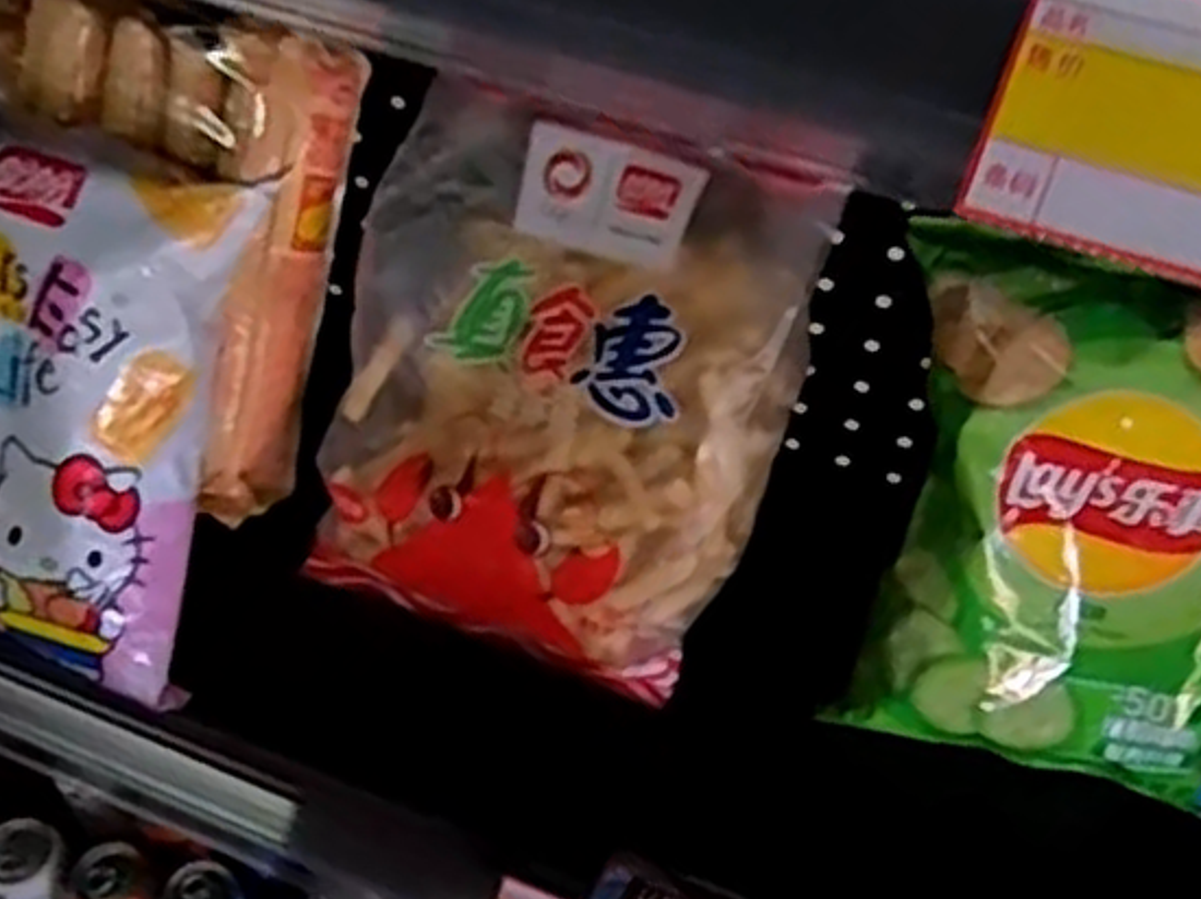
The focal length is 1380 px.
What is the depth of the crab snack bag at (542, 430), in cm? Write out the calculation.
Edge pixels: (638, 143), (474, 635)
Actual size: about 21.5 cm
Size in the image = sqrt((638 - 474)^2 + (635 - 143)^2) = 519 px
Distance = focal length * actual size / size in the image = 1380 * 21.5 / 519 = 57.2 cm
